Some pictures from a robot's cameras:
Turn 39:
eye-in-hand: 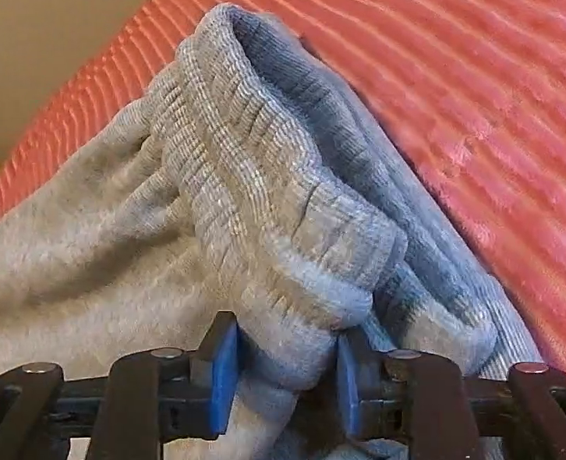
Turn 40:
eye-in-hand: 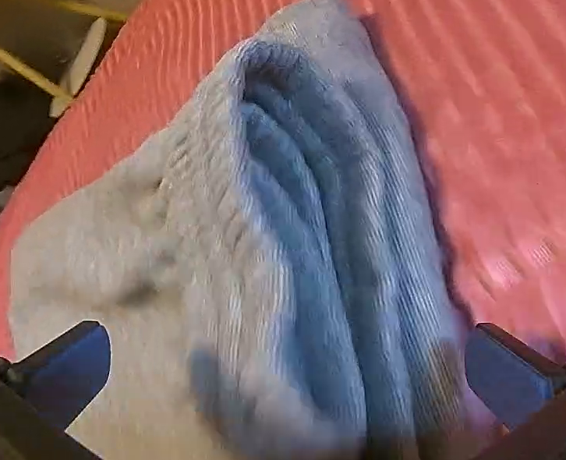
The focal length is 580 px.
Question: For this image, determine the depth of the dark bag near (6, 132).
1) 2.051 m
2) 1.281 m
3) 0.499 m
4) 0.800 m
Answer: 1

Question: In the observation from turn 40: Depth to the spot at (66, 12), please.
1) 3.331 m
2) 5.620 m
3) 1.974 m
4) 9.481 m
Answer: 3

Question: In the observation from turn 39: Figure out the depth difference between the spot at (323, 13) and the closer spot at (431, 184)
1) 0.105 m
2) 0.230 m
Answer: 1

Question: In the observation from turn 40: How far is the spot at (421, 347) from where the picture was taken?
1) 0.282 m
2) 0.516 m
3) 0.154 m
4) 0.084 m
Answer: 3

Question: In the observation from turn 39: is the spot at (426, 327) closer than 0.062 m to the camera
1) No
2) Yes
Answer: 1

